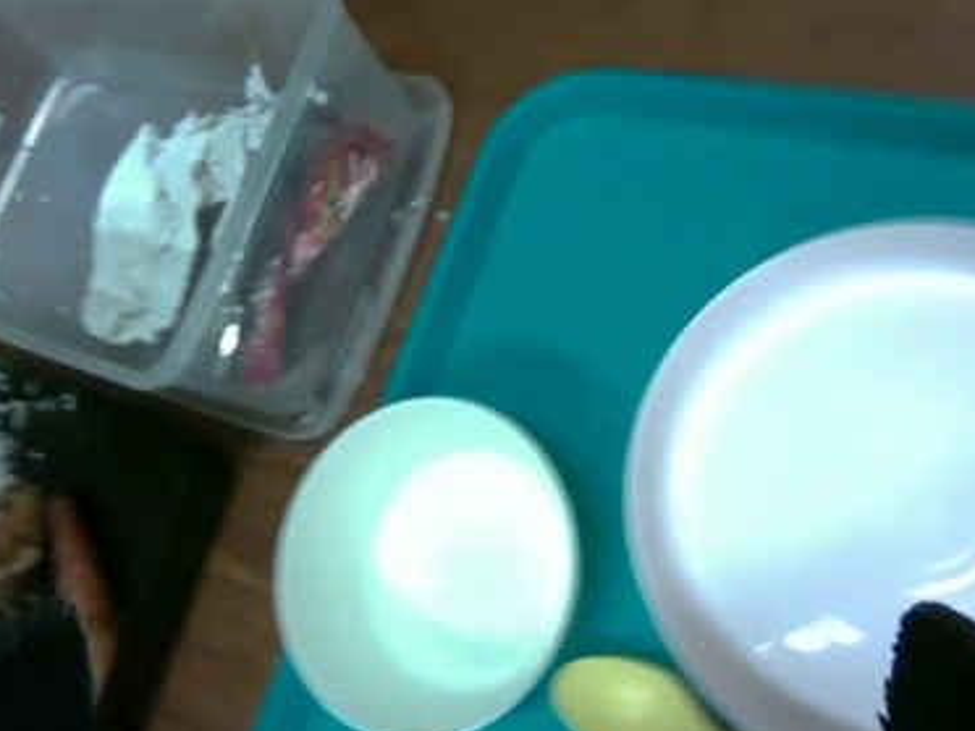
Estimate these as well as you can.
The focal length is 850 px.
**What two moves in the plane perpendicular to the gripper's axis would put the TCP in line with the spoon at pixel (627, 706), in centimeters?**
4.7 centimeters right, then 16.4 centimeters down

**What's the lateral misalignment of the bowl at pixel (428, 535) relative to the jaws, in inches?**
1.0 inches left

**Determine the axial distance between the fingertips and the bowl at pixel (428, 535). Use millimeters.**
roughly 206 millimeters

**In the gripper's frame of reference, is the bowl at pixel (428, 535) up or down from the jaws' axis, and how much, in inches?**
5.7 inches down

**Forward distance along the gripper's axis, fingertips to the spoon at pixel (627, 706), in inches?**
roughly 5.5 inches

